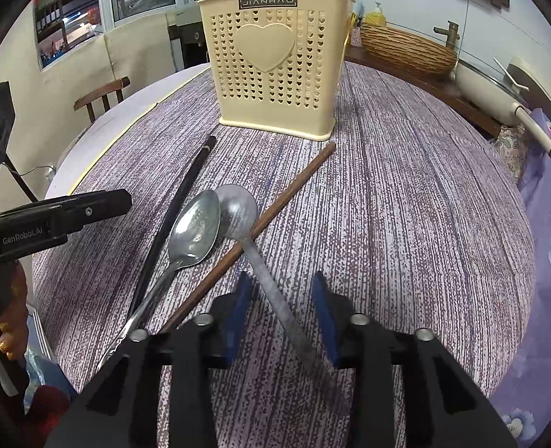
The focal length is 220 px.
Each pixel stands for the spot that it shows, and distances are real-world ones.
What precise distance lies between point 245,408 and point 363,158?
21.9cm

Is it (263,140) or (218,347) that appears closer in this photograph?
(218,347)

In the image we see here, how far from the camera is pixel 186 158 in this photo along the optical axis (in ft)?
0.664

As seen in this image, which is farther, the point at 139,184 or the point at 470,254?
the point at 139,184

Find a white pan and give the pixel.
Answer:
(487,93)

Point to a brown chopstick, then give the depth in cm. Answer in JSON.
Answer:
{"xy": [291, 191], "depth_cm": 16.7}

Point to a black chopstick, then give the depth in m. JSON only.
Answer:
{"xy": [179, 201], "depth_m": 0.166}

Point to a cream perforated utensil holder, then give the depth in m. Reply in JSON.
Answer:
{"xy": [277, 60], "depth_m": 0.158}

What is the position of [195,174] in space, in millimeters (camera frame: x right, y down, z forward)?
(-71, -43, 184)

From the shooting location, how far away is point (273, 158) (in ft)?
0.646

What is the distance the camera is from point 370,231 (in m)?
0.148

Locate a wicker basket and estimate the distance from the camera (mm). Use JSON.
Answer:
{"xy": [407, 50], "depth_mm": 427}

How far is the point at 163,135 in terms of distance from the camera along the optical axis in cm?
23.6

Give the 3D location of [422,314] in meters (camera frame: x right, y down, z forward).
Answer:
(0.091, 0.057, 0.109)

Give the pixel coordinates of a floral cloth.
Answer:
(548,205)

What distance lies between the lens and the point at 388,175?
0.183 m

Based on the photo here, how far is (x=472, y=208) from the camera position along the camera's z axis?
161 millimetres

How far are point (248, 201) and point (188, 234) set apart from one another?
5.2 cm

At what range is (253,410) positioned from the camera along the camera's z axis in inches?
3.31

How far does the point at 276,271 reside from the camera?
0.133 meters

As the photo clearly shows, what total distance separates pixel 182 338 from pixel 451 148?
34.7 cm

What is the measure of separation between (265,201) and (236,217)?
0.083 feet

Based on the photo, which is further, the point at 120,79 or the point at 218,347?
the point at 120,79
